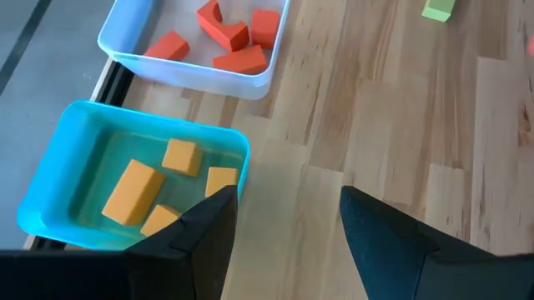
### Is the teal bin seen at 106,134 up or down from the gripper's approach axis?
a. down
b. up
a. down

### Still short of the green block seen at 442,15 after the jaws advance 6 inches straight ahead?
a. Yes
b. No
a. Yes

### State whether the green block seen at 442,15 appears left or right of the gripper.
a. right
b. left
a. right

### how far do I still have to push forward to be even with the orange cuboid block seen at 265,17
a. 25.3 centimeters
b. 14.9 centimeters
a. 25.3 centimeters

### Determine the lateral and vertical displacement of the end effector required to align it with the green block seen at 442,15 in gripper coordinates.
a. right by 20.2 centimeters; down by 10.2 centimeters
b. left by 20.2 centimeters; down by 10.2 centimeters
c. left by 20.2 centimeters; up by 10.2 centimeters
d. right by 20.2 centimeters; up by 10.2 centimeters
d. right by 20.2 centimeters; up by 10.2 centimeters

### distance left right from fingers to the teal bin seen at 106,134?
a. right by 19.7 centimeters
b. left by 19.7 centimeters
b. left by 19.7 centimeters

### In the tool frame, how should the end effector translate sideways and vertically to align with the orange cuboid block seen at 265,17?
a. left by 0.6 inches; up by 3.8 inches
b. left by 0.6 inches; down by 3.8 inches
a. left by 0.6 inches; up by 3.8 inches

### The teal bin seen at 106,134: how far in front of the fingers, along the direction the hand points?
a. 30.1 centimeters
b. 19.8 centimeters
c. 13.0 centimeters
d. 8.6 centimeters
b. 19.8 centimeters

